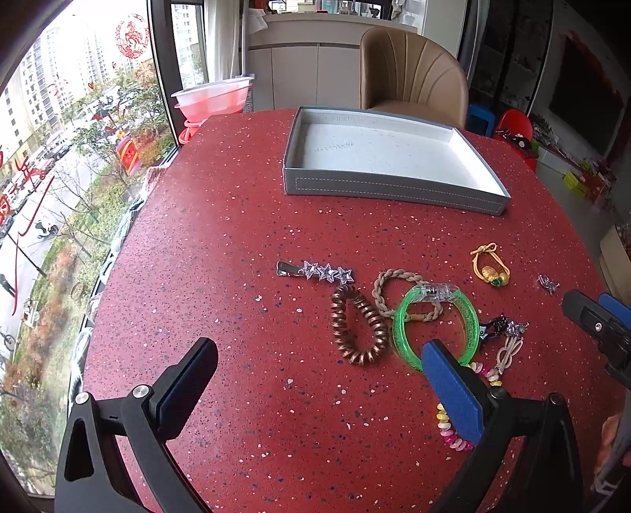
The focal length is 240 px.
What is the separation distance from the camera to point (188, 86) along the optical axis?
943 mm

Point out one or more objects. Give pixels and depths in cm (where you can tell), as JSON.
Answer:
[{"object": "pink translucent basin", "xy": [215, 100], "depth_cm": 75.6}, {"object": "window", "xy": [71, 138]}]

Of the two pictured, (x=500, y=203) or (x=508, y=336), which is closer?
(x=508, y=336)

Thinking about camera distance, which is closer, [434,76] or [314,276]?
[314,276]

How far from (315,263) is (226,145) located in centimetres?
26.6

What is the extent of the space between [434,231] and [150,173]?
1.08m

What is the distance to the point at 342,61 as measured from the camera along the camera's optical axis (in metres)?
1.10

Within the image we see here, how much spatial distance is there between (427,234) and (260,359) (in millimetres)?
198

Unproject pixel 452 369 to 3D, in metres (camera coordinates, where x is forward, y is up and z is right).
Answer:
(0.077, -0.038, 0.051)

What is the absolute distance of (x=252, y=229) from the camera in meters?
0.23

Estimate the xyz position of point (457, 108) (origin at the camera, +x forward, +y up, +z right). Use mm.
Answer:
(755, 698, 603)

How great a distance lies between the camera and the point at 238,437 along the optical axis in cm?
12.9

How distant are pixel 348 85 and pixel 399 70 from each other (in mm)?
587

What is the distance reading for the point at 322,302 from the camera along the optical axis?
189 mm

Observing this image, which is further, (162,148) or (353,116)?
(162,148)

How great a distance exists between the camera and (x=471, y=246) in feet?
0.75

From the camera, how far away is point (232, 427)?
13.3 centimetres

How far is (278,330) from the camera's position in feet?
0.57
